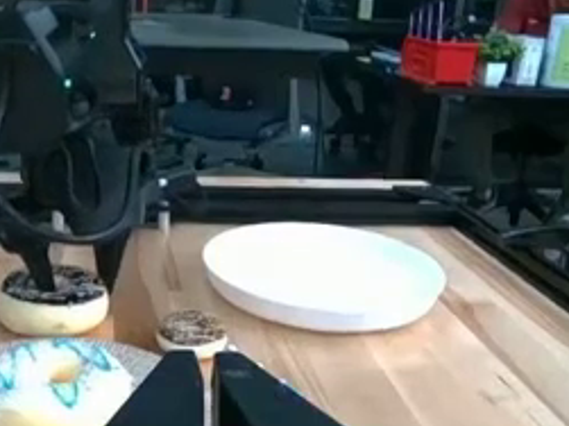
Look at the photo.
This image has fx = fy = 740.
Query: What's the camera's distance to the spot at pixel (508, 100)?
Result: 2.59 m
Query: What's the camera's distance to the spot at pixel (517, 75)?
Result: 2.47 m
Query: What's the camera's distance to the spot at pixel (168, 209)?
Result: 0.75 m
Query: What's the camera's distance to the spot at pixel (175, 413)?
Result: 0.08 m
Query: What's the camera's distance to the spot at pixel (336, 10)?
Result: 3.66 m
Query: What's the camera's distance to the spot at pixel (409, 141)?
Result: 2.78 m
